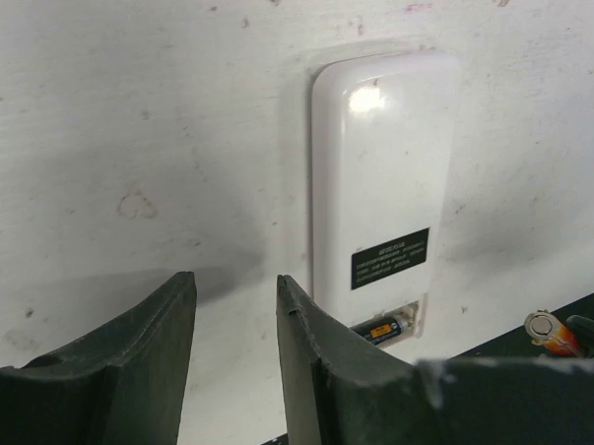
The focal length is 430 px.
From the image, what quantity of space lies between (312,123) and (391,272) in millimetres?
70

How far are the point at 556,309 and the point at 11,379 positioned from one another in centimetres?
34.1

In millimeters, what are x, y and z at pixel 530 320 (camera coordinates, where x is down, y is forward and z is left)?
(36, 164, -85)

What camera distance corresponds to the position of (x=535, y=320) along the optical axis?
6.40 inches

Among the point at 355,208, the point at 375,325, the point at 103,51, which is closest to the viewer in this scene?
the point at 103,51

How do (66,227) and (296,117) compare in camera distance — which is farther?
(296,117)

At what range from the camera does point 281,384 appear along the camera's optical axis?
0.20 metres

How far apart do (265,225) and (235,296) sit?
31 millimetres

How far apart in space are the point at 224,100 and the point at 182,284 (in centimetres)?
5.8

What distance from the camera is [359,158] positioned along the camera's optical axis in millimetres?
143

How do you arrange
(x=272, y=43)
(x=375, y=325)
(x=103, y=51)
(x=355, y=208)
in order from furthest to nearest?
(x=375, y=325)
(x=355, y=208)
(x=272, y=43)
(x=103, y=51)

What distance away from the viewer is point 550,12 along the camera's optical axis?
18.4 centimetres

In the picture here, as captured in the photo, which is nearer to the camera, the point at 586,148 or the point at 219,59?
the point at 219,59

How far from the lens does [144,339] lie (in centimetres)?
8.3

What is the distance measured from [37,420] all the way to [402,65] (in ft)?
0.44

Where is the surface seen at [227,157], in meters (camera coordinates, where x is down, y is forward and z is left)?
(-0.022, 0.140, 0.023)

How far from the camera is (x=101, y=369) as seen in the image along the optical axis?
6.2cm

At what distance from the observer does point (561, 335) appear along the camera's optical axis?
160 millimetres

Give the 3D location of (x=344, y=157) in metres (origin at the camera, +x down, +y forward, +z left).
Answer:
(-0.021, 0.140, -0.015)

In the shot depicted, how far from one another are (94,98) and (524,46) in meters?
0.17

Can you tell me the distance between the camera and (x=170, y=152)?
12.9 centimetres

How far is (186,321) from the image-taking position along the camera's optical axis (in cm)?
12.6

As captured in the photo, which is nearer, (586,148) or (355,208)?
(355,208)
